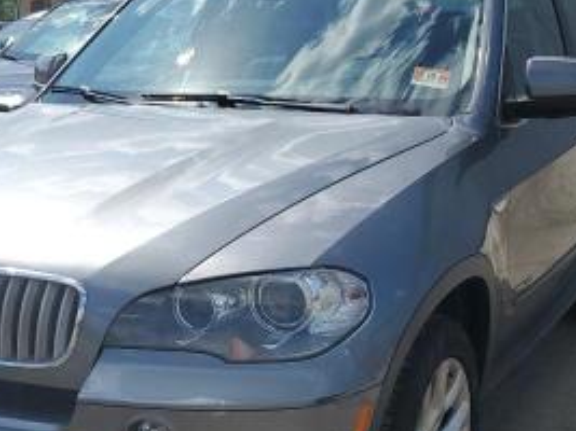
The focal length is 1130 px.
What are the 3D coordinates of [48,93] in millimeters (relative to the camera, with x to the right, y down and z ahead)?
(-906, -462, 4278)

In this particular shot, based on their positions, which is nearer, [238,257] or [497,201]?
[238,257]

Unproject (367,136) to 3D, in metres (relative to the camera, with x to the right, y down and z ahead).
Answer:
(0.23, -0.23, 3.36)

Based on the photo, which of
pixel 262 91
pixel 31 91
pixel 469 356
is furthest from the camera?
pixel 31 91

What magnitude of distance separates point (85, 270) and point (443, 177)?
1.09 metres

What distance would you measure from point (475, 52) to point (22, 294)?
71.5 inches

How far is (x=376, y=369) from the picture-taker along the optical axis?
259 centimetres

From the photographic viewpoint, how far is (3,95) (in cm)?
779

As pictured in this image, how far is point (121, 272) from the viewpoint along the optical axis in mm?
2572

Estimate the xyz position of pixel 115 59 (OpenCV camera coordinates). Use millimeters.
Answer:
(-652, -588, 4297)

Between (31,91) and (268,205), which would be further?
(31,91)

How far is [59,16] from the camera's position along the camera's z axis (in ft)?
32.4

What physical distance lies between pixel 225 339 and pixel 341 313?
28 cm

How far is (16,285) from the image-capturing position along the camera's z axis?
2.61 m

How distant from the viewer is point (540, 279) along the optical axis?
4.05m

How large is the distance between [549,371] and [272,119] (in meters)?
2.19

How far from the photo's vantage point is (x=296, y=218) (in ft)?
9.15

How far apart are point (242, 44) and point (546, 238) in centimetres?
126

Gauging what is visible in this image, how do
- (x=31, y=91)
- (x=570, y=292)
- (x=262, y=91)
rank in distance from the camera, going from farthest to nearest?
(x=31, y=91)
(x=570, y=292)
(x=262, y=91)

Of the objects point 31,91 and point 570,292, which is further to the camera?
point 31,91

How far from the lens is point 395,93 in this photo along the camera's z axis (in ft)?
12.1

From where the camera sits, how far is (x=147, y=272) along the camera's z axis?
8.44 feet

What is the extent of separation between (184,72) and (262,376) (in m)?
1.81
